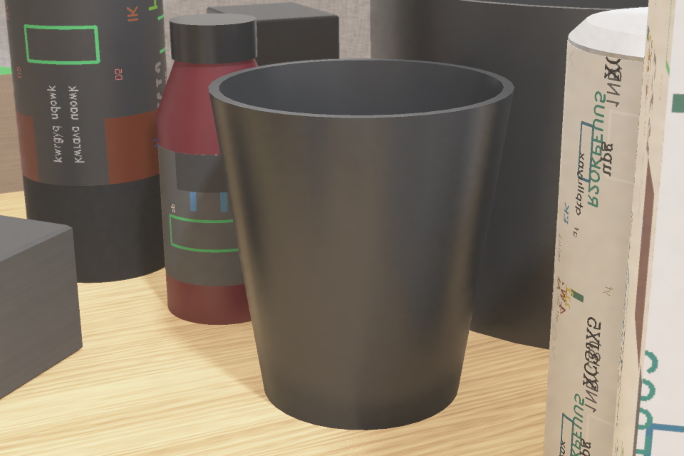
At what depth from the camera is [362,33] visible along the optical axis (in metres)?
4.035

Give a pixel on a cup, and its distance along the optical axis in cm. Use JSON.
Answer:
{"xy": [361, 227], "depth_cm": 29.4}

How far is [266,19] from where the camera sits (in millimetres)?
2438

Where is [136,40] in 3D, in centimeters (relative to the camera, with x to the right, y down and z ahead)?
(-7.8, -7.1, 41.7)

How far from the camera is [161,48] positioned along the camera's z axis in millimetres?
433

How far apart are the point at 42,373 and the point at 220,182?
0.284 ft

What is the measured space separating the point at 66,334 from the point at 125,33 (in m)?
0.118

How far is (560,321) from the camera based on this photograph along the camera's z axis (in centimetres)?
27.4

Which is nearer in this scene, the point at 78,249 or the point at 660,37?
the point at 660,37

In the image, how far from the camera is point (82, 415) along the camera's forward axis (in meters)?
0.332

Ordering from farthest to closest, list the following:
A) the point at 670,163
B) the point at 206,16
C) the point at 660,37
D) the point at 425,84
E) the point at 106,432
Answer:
1. the point at 206,16
2. the point at 425,84
3. the point at 106,432
4. the point at 660,37
5. the point at 670,163

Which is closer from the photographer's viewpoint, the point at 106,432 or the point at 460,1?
the point at 106,432

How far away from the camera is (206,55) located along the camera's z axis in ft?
1.222

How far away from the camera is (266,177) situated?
0.974 ft

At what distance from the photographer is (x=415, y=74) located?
35.7cm

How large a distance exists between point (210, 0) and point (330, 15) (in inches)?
73.11

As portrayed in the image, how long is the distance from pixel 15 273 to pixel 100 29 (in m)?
0.111

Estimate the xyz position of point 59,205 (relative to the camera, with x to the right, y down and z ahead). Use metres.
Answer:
(-0.110, -0.009, 0.428)
